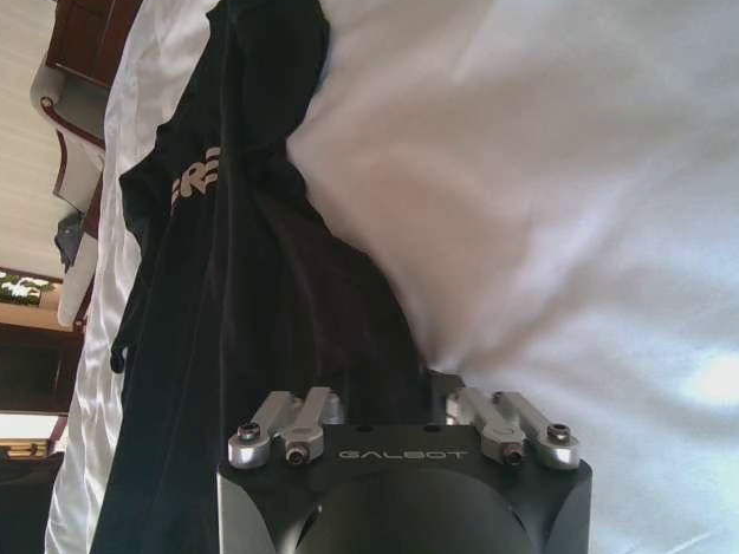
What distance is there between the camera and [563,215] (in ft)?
0.63

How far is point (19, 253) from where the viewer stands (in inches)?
150.88

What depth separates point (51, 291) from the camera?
15.256 feet

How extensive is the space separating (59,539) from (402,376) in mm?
708

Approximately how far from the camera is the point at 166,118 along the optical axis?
748 mm

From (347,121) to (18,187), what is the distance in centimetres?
416.4

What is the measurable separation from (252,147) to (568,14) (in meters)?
0.27

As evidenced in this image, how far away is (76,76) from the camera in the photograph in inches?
106.03

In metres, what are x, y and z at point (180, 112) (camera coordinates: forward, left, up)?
(0.610, 0.251, 0.218)

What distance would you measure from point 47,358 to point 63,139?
2.38m

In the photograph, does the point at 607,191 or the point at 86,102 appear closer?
the point at 607,191

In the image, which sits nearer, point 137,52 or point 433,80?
point 433,80

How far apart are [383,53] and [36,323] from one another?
5560mm

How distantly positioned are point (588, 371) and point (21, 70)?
3.90 m

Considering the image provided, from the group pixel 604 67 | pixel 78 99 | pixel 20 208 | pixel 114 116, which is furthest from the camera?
pixel 20 208

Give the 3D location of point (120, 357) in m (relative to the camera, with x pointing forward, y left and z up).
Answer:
(0.556, 0.303, -0.098)

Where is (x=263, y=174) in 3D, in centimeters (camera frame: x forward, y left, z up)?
(37.7, 8.7, 8.4)

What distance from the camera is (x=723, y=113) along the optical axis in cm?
15.6

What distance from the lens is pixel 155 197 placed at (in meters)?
0.60

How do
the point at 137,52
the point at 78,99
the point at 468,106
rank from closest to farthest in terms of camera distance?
the point at 468,106
the point at 137,52
the point at 78,99

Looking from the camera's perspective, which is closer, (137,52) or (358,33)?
(358,33)

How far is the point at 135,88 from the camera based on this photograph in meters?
1.02

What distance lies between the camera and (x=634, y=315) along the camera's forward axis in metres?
0.17
